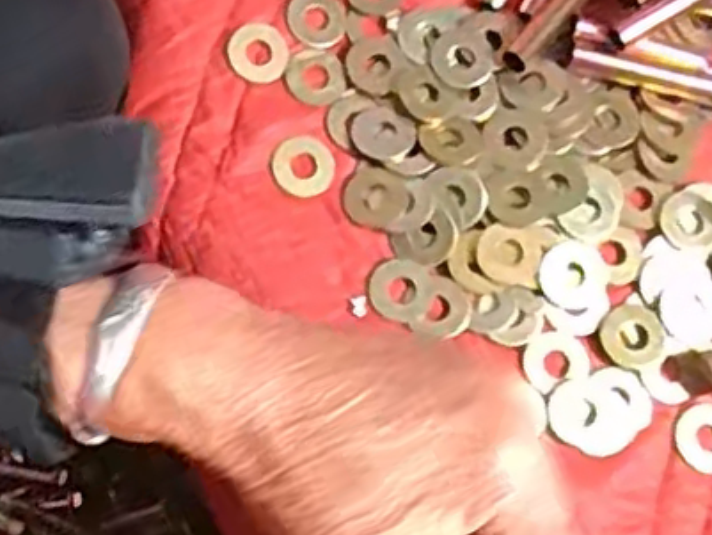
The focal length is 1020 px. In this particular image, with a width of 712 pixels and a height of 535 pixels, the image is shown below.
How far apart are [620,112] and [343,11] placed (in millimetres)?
118

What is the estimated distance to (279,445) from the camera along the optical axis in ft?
0.89

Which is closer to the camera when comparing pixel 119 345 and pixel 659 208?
pixel 119 345

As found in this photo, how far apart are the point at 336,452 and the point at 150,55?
19.5cm

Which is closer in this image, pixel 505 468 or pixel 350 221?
pixel 505 468

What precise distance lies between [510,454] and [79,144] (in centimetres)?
14.1

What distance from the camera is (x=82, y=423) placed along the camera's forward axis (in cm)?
27.6

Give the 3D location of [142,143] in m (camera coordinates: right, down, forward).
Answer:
(-0.057, -0.033, 0.264)

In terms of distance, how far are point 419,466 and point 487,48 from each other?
0.21 m

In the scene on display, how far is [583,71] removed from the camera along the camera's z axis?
1.375 ft

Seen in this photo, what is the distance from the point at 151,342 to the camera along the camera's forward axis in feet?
0.90

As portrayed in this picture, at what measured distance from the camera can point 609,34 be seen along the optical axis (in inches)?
16.33

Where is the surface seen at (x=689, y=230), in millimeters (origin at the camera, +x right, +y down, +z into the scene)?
(128, -15, 415)

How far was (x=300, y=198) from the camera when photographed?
0.40m

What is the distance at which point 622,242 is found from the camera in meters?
0.41

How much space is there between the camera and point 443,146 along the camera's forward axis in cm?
40.4

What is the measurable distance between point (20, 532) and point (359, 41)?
17.24 inches

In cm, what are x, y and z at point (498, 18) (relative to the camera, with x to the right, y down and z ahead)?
(5.8, -10.3, 42.5)

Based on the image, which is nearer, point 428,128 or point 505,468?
point 505,468

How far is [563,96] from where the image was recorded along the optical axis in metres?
0.42

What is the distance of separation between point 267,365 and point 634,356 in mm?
175
